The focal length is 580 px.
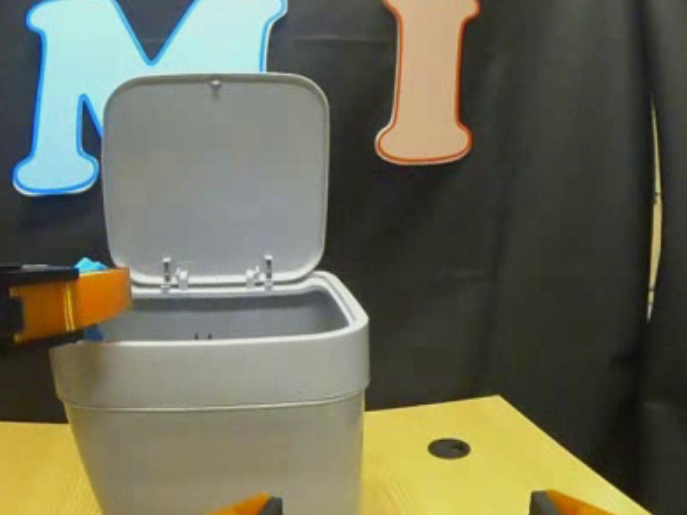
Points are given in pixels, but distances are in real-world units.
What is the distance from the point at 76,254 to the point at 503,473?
63.3 cm

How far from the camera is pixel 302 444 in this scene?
0.34 meters

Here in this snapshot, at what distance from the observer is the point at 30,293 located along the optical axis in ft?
0.70

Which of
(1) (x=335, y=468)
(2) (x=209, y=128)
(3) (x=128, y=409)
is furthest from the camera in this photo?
(2) (x=209, y=128)

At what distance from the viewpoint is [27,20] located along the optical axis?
23.74 inches

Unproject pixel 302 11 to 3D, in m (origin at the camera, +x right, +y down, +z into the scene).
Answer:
(-0.063, -0.378, 0.690)

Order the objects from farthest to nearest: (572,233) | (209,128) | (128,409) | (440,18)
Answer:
(572,233), (440,18), (209,128), (128,409)

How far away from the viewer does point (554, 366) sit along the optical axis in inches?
34.85

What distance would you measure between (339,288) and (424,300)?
414 millimetres

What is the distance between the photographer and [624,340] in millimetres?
870

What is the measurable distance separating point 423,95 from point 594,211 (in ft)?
1.14

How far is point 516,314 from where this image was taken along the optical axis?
86.6 cm

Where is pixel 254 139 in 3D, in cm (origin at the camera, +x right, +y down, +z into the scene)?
(-7.7, -11.4, 46.6)

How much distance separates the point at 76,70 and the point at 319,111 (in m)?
0.39

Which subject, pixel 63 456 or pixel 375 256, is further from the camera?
pixel 375 256

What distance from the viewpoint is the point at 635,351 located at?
87.6 centimetres

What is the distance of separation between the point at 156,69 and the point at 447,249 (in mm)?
507

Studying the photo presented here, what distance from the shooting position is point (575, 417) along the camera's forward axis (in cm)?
90.3

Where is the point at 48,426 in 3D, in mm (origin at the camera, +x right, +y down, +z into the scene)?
(-435, 272, 695)

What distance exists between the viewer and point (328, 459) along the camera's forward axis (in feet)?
1.12

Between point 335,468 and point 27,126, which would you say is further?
point 27,126

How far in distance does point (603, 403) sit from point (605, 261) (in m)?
0.30
